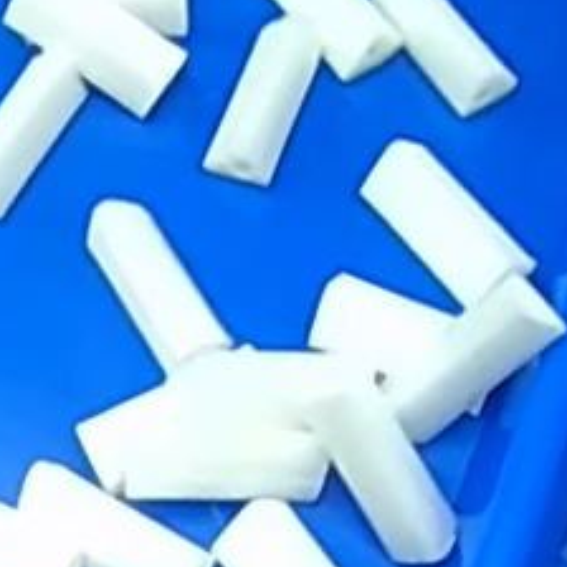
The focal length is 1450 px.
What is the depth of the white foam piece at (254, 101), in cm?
38.7
